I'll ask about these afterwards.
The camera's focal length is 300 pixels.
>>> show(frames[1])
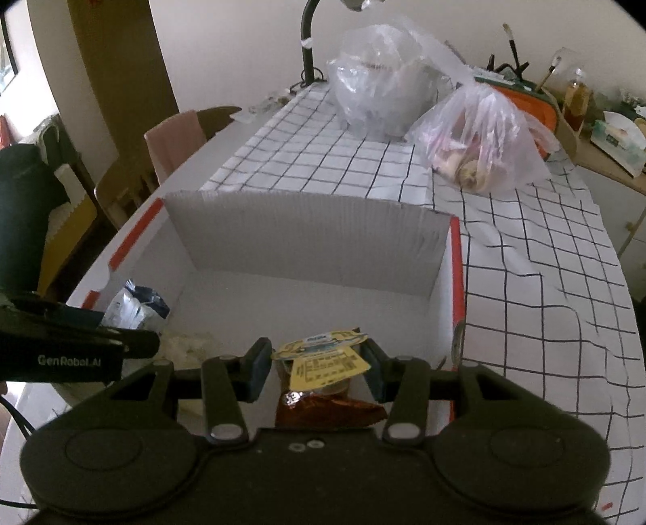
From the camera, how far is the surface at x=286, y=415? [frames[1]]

18.2 centimeters

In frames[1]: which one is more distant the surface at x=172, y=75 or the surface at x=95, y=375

the surface at x=172, y=75

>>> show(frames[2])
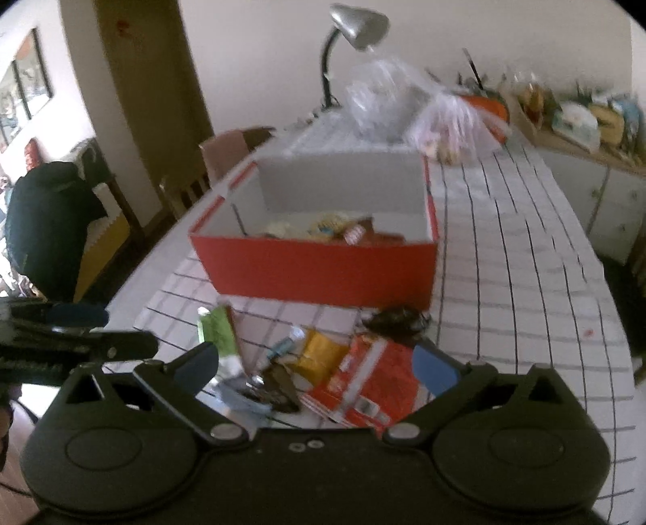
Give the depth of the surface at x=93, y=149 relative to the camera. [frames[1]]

142.0 centimeters

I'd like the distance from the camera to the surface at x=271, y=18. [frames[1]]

64.8 centimeters

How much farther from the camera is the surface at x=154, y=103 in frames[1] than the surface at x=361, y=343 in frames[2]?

154.7 centimeters

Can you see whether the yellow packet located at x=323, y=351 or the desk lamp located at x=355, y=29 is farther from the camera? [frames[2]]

the desk lamp

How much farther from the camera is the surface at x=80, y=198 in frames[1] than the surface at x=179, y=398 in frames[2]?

125.2 centimeters

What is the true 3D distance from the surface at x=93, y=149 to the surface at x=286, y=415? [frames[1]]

210.7 centimeters

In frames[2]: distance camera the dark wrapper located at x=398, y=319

28.6 centimeters

